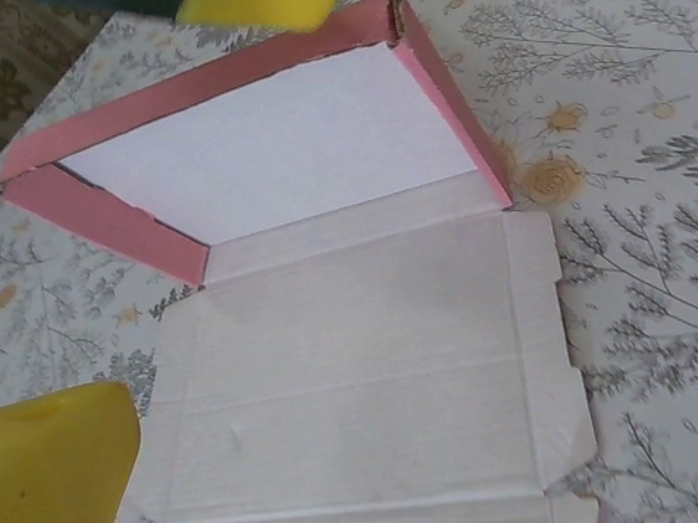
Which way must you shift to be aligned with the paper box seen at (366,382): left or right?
left
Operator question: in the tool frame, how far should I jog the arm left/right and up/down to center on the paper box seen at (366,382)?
left 23 mm; down 128 mm
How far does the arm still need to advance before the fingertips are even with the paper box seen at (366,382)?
139 mm
